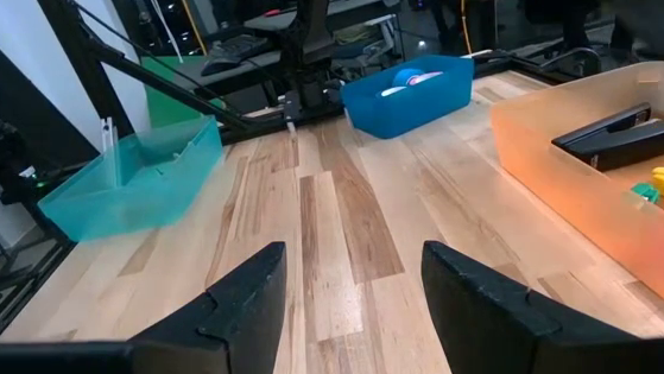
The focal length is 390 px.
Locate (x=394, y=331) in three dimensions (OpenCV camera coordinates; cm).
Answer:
(4.5, 10.3, 27.2)

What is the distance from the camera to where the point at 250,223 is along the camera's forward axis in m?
0.454

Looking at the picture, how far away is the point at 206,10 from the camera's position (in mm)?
3237

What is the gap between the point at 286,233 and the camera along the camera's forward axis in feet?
1.370

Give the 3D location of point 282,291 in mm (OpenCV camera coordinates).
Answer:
(-13, 26, 96)

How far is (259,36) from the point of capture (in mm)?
1233

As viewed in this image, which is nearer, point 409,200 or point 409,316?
point 409,316

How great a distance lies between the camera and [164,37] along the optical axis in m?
3.433

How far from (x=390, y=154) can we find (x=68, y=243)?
0.463 meters

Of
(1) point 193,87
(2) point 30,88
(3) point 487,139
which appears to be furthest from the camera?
(2) point 30,88

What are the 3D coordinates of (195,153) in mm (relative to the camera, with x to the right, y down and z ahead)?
(-206, -50, 575)

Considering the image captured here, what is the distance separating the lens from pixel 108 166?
641mm

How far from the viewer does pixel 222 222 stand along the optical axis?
47.3cm

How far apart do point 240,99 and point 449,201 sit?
2.902ft

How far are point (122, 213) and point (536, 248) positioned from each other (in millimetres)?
474

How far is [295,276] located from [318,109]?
16.87 inches

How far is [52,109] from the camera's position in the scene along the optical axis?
2982 mm

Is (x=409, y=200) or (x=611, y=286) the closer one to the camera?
(x=611, y=286)

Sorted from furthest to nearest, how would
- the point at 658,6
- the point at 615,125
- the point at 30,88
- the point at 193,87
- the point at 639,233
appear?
the point at 30,88 > the point at 193,87 > the point at 615,125 > the point at 639,233 > the point at 658,6

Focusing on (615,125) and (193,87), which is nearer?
(615,125)

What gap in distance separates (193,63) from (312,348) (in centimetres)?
129.8

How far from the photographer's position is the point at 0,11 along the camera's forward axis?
2769 millimetres

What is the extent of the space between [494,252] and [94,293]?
402 mm
